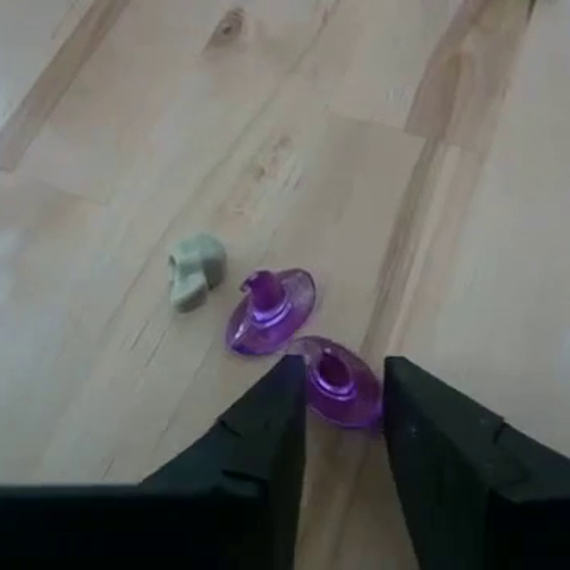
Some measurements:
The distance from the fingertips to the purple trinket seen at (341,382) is 0.2 centimetres.
